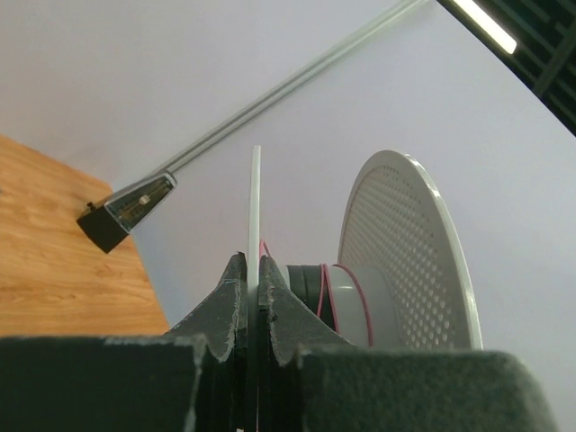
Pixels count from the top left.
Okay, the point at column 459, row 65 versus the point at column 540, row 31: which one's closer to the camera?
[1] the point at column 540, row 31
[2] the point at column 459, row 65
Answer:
2
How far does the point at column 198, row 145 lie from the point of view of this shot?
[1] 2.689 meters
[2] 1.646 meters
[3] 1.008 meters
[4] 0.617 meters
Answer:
3
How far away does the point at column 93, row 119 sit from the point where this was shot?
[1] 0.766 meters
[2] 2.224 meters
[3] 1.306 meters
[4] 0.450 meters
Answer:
1
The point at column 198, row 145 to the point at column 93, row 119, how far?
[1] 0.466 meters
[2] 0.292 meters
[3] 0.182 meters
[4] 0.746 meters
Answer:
2
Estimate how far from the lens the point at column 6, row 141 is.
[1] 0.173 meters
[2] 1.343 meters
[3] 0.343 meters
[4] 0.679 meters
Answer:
4
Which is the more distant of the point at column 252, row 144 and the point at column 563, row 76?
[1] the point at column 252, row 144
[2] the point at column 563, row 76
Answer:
2
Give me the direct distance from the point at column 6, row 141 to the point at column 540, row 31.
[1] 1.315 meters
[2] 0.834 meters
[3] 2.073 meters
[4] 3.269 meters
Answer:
4
